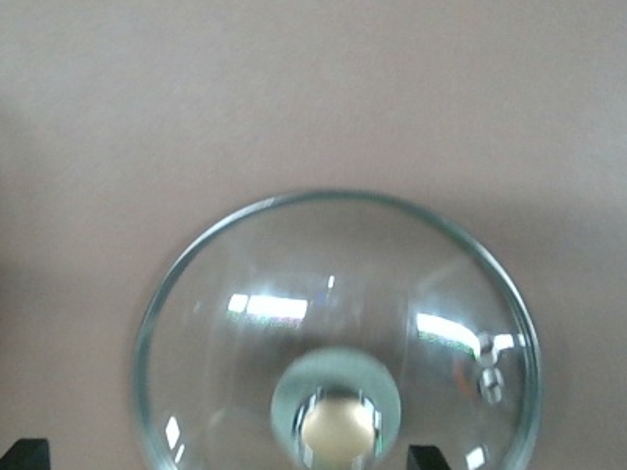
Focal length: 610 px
(1) Where along the depth axis is the surface at [119, 53], counting from the camera? Answer in centimetres. Leave out the unit.
Solution: 33.8
(2) The lid @ [340, 380] is how far from the surface at [200, 391]? Answer in centimetres. Leave out the unit.
Solution: 9.6
(3) How much distance separates the camera from the lid @ [340, 380]? Answer in centimetres. Leave out the unit.
Solution: 31.9
(4) From the camera, how far is the surface at [399, 233]? Answer in centimetres. Leave out the unit.
Solution: 35.3
(5) What distance is there between the surface at [119, 53] and the surface at [565, 419]? Answer in centimetres. Leave out the unit.
Solution: 33.9
(6) Taking 20 cm as the threshold, is the surface at [363, 311] beyond it from the camera? Reply YES or NO.
Solution: YES
(7) Can you tell how far the surface at [200, 391] is from the camera? Answer in centimetres. Leave out the unit.
Solution: 36.4
(8) Depth reading at the surface at [158, 125]? Answer in centimetres. Leave out the unit.
Solution: 34.4
